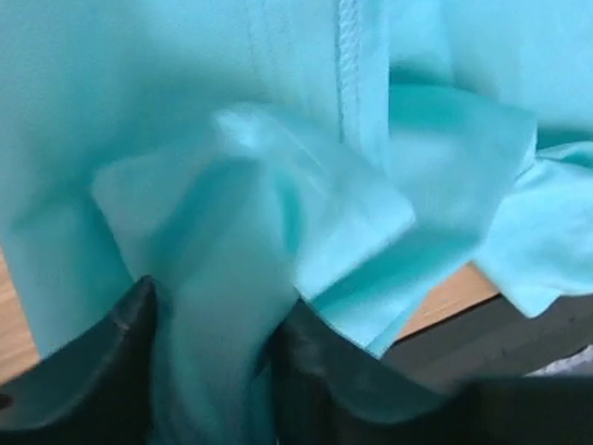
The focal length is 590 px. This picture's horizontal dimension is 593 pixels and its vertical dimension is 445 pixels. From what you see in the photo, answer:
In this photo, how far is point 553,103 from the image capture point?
0.309 m

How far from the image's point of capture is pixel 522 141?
0.289 m

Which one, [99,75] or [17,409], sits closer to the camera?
[17,409]

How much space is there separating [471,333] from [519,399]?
40.1cm

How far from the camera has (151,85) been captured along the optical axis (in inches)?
6.38

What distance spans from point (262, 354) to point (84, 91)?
3.64 inches

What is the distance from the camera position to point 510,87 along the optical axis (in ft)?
0.958

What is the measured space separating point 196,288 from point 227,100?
60 mm

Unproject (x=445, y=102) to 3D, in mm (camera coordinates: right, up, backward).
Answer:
(66, 54, -271)

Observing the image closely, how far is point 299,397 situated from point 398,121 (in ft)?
0.601

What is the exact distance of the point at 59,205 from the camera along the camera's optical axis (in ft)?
0.542

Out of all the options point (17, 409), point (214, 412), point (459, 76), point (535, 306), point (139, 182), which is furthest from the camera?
point (535, 306)

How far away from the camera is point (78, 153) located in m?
0.165

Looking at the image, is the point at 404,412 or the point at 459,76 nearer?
the point at 404,412

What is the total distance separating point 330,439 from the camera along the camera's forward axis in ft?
0.241

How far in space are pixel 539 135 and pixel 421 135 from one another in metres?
0.088

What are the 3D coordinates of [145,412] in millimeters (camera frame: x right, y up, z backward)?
(-33, -41, -124)

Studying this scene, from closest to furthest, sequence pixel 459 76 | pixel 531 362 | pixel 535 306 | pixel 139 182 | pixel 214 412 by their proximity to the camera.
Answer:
pixel 214 412
pixel 139 182
pixel 459 76
pixel 535 306
pixel 531 362

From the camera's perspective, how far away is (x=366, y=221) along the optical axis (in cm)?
15.7

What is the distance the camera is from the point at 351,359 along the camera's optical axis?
9.5 cm

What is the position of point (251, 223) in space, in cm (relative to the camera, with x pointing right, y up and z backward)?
(-1.1, 0.0, -13.6)

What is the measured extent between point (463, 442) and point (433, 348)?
0.383 meters

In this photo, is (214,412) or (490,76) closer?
(214,412)
